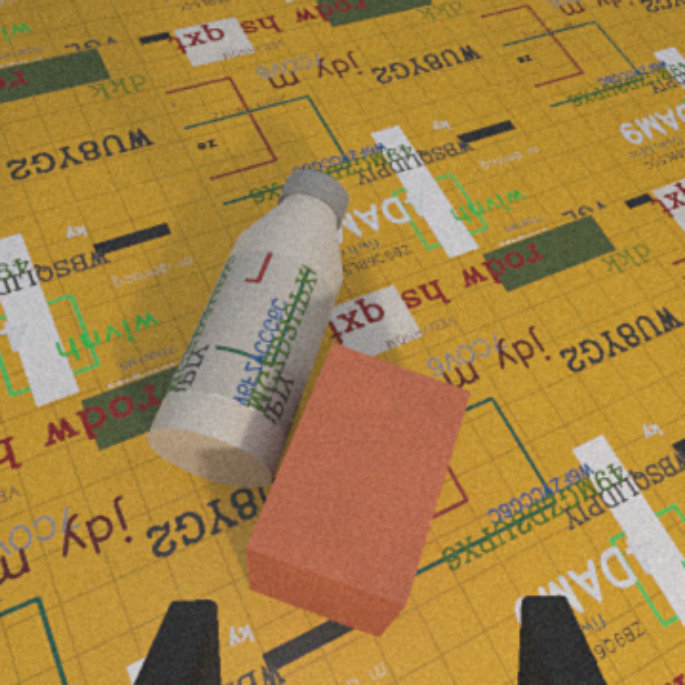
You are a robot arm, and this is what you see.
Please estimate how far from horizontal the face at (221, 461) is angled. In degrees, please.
90 degrees

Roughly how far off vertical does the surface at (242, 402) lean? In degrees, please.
72 degrees

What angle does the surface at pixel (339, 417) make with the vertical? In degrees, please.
90 degrees

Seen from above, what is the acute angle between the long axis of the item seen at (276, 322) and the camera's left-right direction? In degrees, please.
74 degrees

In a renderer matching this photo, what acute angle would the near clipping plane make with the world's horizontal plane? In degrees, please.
29 degrees

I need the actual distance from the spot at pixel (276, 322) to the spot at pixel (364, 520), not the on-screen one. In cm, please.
9cm

